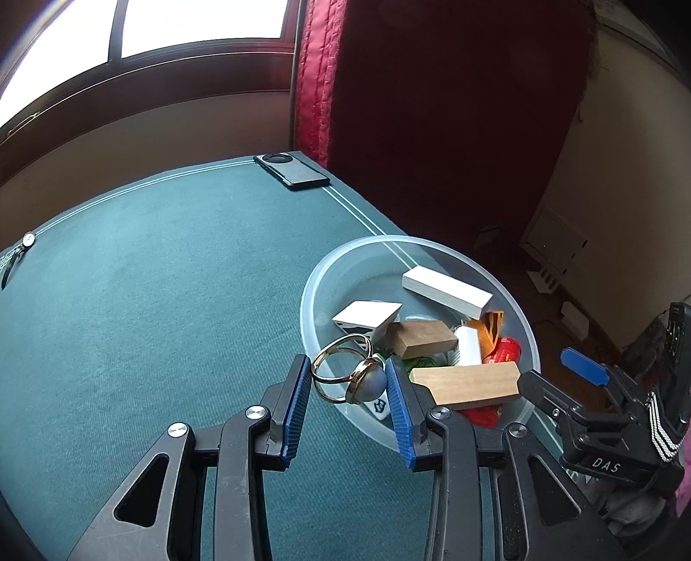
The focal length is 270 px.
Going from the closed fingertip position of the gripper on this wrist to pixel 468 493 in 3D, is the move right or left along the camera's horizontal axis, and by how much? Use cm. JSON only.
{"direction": "right", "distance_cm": 2.9}

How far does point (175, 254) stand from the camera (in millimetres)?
247

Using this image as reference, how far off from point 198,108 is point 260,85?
16.1cm

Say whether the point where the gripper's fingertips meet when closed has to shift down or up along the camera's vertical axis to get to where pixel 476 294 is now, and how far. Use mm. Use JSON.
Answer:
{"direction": "up", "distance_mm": 32}

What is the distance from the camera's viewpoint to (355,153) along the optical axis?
0.476 metres

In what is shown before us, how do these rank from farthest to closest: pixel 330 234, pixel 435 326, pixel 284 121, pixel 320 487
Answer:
1. pixel 284 121
2. pixel 330 234
3. pixel 435 326
4. pixel 320 487

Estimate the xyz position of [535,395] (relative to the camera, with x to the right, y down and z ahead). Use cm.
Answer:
(12.1, 6.5, 12.8)

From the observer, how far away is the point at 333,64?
13.39 inches

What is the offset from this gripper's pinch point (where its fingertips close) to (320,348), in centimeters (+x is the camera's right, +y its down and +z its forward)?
(-1.7, 0.2, 4.4)

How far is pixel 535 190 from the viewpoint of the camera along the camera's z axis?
1.220m

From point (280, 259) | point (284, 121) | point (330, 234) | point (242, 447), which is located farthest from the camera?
point (284, 121)

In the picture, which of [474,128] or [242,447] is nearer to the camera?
[242,447]

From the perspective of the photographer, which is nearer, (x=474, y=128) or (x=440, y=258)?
(x=440, y=258)

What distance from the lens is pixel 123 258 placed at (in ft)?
0.744

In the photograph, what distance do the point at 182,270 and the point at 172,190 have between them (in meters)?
0.207

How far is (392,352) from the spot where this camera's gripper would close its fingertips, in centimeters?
7.0

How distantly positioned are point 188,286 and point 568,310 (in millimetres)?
2021

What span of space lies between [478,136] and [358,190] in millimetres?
459

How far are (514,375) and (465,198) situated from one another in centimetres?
79.7

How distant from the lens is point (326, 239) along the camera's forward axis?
31.1 cm

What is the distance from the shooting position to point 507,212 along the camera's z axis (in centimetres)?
113.6

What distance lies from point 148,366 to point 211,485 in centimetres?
10.6

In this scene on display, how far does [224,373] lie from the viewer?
7.03 inches

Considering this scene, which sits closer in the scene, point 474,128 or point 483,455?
point 483,455

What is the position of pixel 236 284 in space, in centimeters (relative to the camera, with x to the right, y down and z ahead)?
(-10.4, -0.7, 23.8)

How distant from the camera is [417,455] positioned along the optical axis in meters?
0.064

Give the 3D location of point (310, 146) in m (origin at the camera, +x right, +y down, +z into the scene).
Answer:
(-0.075, -0.310, 0.503)
